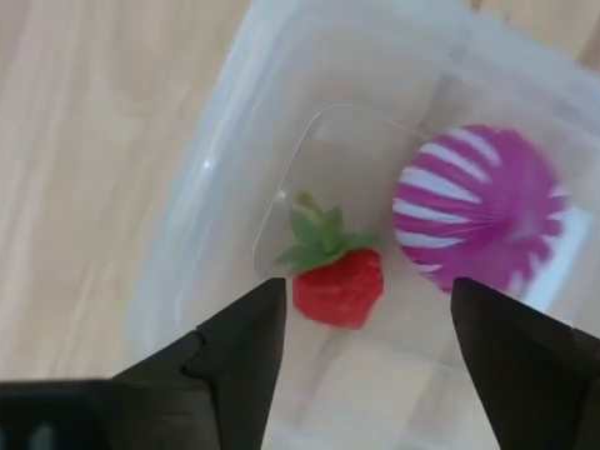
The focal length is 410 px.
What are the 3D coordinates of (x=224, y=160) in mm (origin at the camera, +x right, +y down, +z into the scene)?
(-27, -23, 151)

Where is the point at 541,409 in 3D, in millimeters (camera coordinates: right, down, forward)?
(41, 31, 65)

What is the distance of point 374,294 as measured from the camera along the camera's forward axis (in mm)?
142

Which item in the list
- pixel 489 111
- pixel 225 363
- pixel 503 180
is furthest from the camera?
pixel 489 111

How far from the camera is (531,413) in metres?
0.067

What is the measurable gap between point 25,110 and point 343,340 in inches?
5.58

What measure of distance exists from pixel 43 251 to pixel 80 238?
15mm

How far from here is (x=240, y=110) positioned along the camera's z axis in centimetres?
14.8

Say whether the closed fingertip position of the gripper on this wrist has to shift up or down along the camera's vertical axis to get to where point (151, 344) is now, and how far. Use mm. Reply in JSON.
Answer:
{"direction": "down", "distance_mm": 26}

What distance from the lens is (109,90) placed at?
14.8cm

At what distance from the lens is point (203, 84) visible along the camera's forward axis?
0.147 m

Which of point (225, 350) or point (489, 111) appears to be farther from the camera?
point (489, 111)

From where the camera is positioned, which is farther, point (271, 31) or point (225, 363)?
point (271, 31)

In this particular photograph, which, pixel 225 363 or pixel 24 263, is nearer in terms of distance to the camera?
pixel 225 363

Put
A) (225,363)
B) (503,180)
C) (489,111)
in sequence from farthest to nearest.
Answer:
1. (489,111)
2. (503,180)
3. (225,363)

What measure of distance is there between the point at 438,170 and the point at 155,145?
100 mm

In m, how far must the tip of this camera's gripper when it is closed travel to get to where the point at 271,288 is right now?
0.028

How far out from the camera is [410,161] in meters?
0.150

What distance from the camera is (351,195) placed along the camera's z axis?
15.2cm

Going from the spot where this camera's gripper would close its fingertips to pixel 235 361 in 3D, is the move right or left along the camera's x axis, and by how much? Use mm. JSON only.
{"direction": "left", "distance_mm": 31}

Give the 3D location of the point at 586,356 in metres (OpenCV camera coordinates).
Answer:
(0.045, 0.021, 0.060)

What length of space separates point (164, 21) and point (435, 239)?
0.120 metres

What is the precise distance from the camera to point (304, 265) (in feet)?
0.483

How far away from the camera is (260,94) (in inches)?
5.81

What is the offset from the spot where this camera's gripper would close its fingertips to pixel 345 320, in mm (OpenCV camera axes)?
(-4, 14, 35)

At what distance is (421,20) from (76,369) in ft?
0.603

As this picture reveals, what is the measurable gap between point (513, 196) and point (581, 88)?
6.2 centimetres
